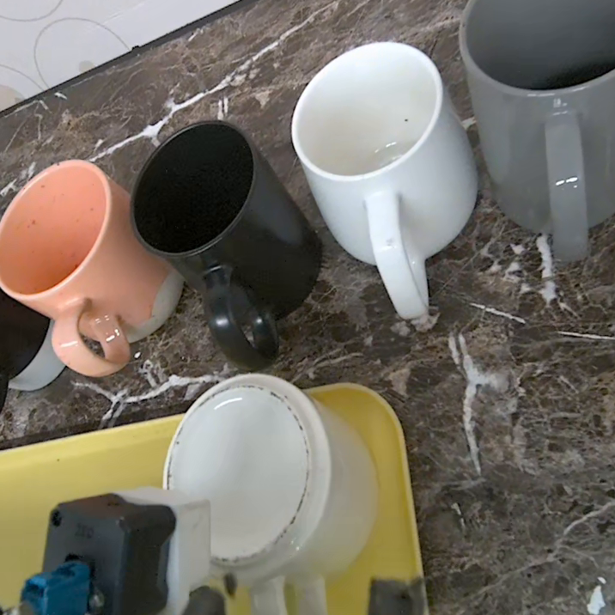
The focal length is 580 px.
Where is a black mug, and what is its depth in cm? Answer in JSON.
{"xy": [267, 249], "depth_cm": 31.6}
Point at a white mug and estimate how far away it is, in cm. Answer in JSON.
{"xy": [261, 453], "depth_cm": 24.8}
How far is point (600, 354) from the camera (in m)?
0.289
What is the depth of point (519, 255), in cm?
32.5
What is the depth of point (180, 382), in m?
0.384
